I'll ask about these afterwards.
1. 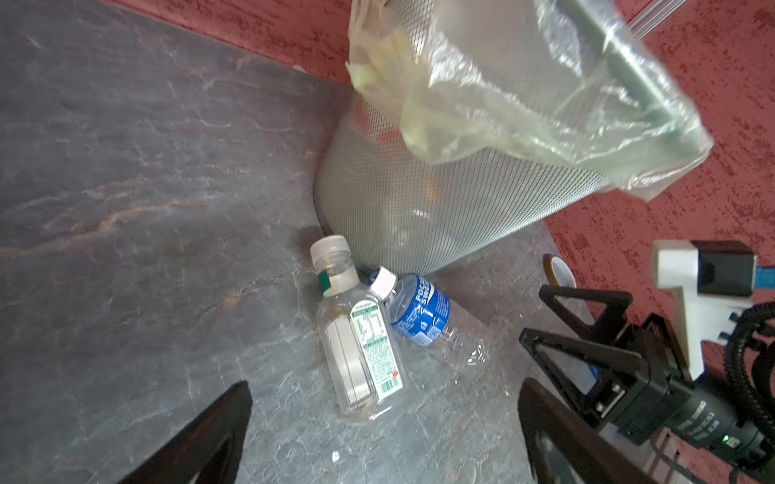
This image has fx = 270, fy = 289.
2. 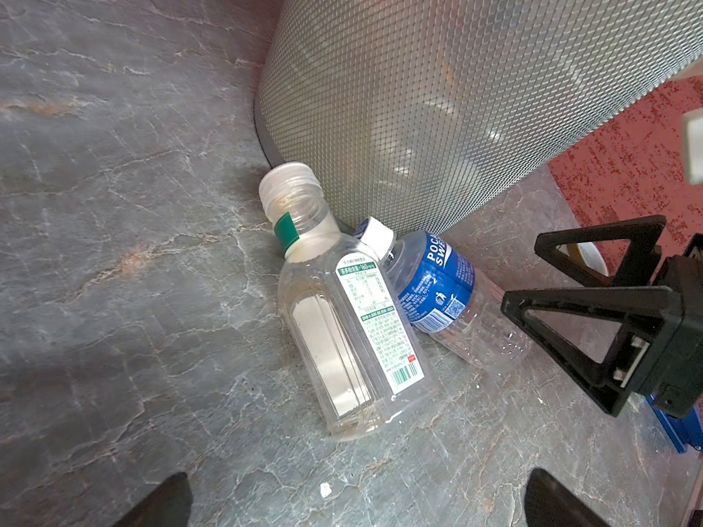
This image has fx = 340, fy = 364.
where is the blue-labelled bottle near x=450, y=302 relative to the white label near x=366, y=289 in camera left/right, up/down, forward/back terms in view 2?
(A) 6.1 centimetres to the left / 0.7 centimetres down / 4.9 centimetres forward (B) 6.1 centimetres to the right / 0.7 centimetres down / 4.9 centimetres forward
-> B
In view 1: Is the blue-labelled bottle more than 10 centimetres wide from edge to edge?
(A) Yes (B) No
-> B
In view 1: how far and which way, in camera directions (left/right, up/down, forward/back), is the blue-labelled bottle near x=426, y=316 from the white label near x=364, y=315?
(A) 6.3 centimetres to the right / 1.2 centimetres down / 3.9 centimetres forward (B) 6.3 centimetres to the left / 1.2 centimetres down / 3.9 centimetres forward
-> A
